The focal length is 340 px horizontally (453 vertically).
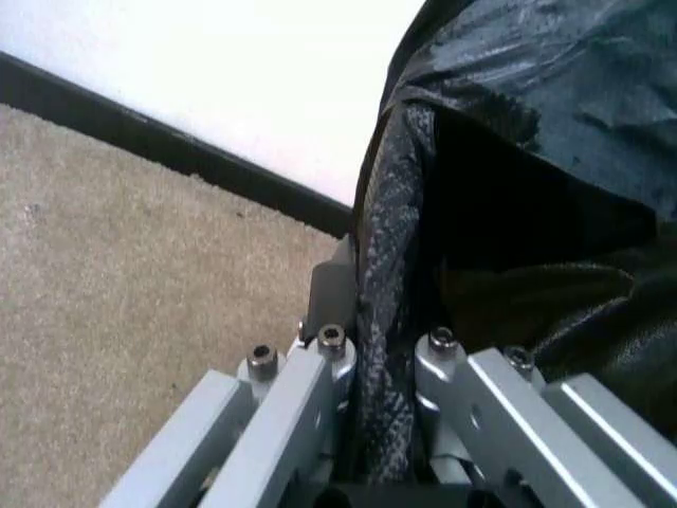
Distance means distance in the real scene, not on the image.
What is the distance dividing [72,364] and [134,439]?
8.4 centimetres

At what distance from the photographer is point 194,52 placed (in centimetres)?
41.6

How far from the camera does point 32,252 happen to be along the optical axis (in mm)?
365

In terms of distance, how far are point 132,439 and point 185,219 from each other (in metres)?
0.223

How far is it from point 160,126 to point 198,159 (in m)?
0.058

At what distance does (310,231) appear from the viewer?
56.7 centimetres

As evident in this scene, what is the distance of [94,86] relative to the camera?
43.7 centimetres

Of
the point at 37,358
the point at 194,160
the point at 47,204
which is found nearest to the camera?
the point at 37,358

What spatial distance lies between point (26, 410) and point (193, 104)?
1.010 ft

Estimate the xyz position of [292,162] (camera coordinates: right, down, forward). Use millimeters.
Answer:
(-67, -107, 509)

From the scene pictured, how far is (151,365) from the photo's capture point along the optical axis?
36.7cm

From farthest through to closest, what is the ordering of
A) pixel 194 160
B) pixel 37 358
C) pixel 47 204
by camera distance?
pixel 194 160 → pixel 47 204 → pixel 37 358

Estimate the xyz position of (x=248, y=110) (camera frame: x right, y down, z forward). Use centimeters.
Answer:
(-12.1, -15.0, 46.1)

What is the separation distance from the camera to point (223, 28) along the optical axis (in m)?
0.400

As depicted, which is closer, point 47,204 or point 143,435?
point 143,435

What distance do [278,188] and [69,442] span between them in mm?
339

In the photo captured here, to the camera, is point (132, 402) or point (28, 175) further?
point (28, 175)

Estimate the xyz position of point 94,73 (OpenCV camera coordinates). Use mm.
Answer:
(-308, -176, 428)

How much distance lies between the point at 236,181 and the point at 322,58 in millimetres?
192

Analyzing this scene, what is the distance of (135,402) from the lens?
0.343 m

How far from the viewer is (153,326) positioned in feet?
1.269

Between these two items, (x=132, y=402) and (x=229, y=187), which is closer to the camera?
(x=132, y=402)

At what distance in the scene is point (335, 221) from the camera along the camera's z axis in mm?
568
